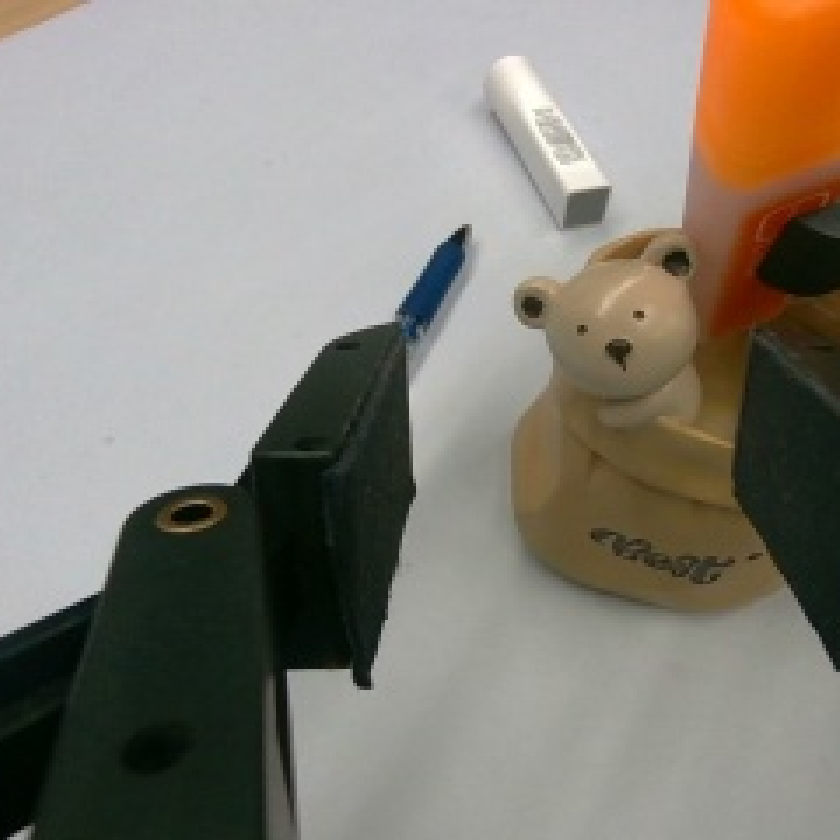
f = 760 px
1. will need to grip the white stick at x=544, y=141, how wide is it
0.024 meters
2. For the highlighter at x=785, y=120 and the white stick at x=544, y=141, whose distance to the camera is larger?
the white stick
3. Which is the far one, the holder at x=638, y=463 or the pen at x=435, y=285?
the pen
